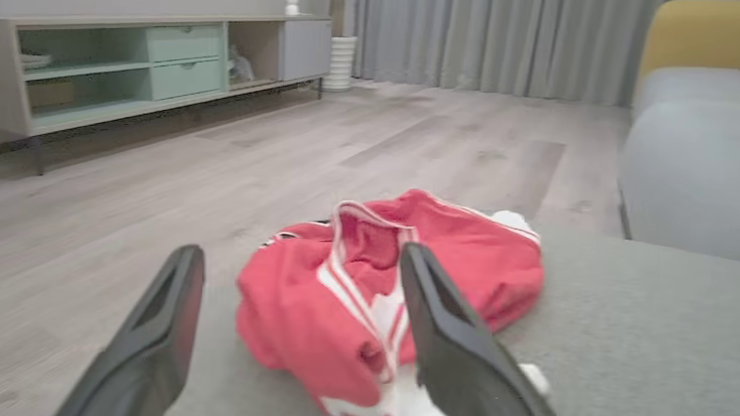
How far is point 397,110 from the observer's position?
2938 millimetres

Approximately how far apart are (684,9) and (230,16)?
2214mm

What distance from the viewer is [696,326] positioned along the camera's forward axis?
346 millimetres

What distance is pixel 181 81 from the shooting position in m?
2.039

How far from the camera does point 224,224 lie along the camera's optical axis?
132.8cm

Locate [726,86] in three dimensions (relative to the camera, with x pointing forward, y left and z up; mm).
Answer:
(1929, -1272, 437)

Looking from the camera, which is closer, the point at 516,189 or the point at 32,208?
the point at 32,208

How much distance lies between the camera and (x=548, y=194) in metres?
1.748

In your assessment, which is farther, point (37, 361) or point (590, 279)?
point (37, 361)

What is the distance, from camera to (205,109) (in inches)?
105.40

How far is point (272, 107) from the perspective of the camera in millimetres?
2854

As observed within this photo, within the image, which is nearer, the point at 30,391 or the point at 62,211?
the point at 30,391

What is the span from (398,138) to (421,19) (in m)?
1.871

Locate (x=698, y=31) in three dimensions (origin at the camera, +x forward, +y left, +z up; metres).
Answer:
(2.580, -1.573, 0.850)

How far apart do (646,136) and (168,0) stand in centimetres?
210.9

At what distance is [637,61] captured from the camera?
3.396 meters

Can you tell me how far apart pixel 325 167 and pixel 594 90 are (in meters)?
2.445
